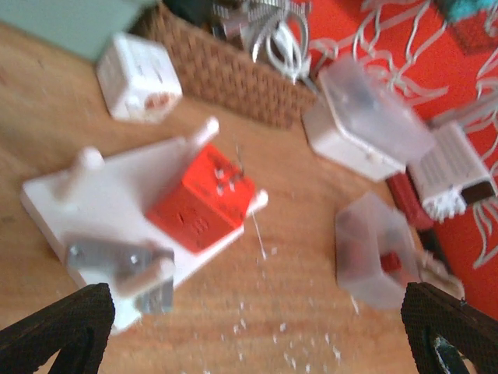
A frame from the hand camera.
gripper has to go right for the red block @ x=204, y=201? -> Nope.
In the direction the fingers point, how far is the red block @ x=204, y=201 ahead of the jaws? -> About 12.6 cm.
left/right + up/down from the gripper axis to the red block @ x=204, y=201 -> 3.9 cm left / 3.2 cm down.
